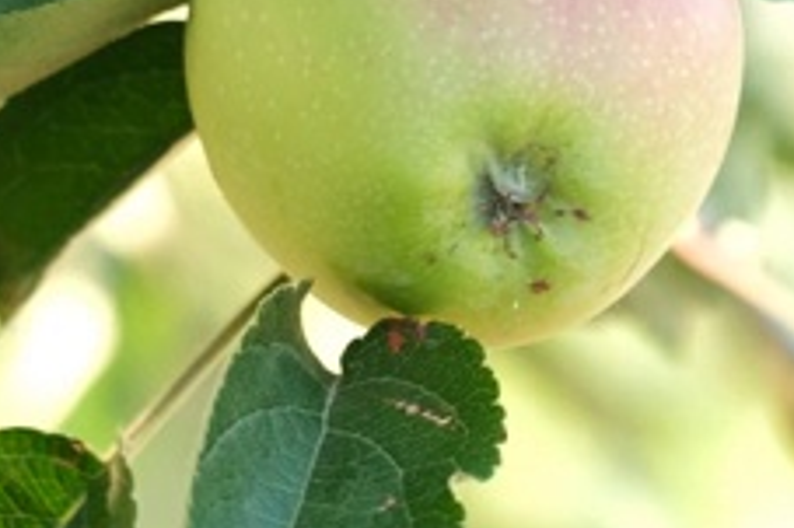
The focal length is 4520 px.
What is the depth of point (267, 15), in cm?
53.6
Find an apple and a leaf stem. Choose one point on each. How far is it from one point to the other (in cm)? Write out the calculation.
Apple: pixel (466, 61), depth ~ 53.0 cm
Leaf stem: pixel (190, 375), depth ~ 57.8 cm
Offset in the image plane ~ 5.5 cm
Depth offset = 57.8 - 53.0 = 4.8 cm
Straight-line distance = sqrt(offset in the image plane**2 + depth offset**2) = sqrt(5.5**2 + 4.8**2) = 7.3 cm
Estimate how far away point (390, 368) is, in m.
0.534
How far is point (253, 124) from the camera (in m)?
0.535
